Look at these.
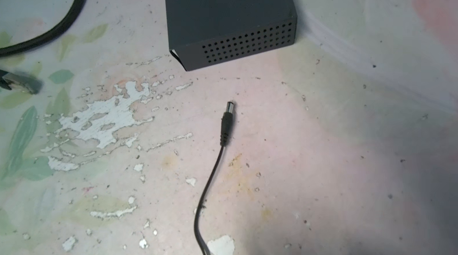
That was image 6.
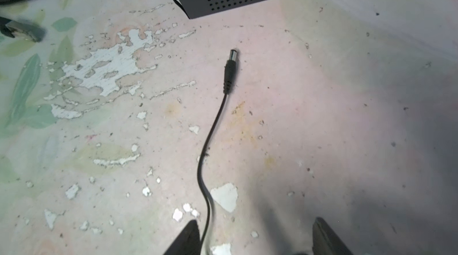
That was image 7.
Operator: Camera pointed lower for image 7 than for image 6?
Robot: yes
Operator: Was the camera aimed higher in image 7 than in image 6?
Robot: no
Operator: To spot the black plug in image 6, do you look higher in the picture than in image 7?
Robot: no
